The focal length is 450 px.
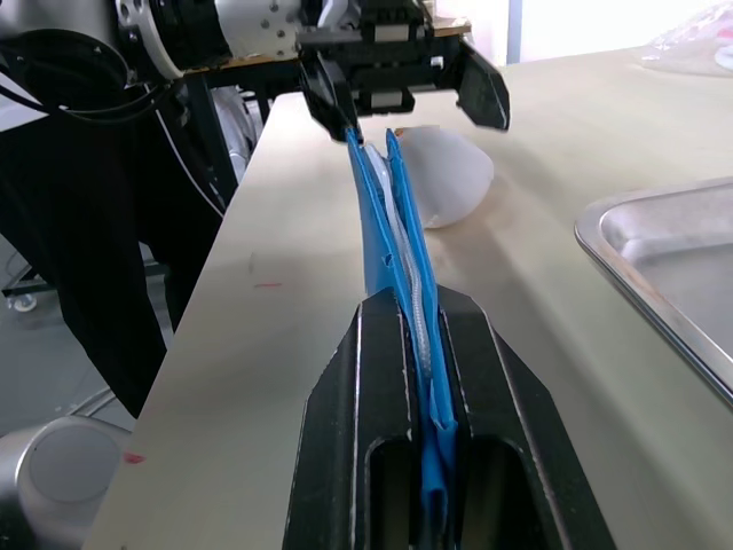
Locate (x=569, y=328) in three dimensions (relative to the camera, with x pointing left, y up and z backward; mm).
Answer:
(-87, -25, -187)

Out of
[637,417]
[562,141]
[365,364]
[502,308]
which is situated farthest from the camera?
[562,141]

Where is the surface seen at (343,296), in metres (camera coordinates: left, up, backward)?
(0.011, -0.014, -0.236)

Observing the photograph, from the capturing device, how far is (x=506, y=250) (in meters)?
0.242

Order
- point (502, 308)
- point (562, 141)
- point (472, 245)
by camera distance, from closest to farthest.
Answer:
point (502, 308), point (472, 245), point (562, 141)

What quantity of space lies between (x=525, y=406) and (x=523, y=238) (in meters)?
0.203

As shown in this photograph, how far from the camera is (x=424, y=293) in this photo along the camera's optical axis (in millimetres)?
77

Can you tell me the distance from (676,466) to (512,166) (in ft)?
0.814

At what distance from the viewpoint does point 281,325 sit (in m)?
0.223

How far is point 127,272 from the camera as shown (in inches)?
31.12

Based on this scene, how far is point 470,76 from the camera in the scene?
0.240m

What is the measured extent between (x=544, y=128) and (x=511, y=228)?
0.195 m

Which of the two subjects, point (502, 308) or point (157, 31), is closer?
point (502, 308)

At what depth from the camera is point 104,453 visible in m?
0.332

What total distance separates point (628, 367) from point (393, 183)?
0.118 m

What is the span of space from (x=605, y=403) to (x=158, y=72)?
326 millimetres

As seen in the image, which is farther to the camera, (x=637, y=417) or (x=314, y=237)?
(x=314, y=237)

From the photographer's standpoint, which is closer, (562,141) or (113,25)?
(113,25)

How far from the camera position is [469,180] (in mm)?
268

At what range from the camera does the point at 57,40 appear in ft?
0.850

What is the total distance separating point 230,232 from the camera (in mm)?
320

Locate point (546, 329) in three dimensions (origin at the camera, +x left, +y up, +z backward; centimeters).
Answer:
(-7.8, -2.5, -18.8)

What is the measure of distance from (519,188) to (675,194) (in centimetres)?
9.2
